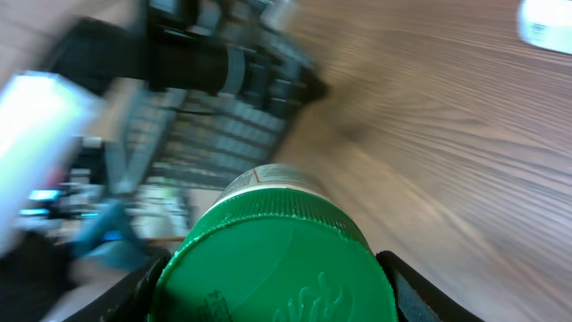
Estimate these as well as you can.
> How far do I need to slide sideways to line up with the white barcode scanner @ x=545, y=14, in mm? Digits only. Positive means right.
+279
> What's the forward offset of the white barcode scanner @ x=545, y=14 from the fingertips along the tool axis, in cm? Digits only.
27.5
